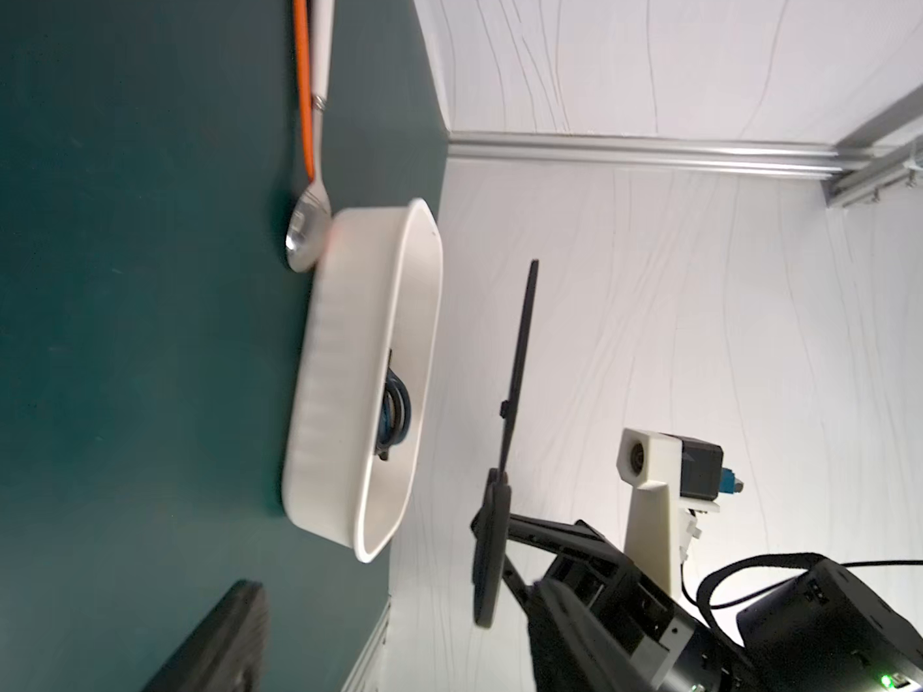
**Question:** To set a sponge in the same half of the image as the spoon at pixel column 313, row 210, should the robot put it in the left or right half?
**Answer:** Left.

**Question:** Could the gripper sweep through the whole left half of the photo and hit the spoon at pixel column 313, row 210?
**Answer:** Yes.

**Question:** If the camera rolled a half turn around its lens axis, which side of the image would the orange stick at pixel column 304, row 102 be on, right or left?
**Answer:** Right.

